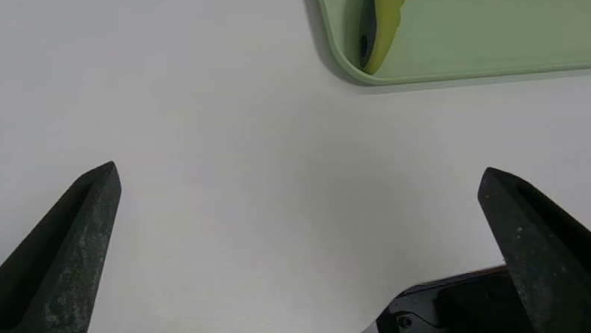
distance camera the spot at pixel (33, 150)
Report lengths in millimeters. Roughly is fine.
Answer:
277
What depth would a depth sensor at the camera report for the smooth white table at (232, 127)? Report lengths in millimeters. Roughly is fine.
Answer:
321
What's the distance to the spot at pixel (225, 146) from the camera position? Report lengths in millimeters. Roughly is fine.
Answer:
316
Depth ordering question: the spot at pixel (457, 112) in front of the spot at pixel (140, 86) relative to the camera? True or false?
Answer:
false
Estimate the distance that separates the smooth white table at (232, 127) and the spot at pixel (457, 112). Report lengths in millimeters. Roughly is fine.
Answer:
178
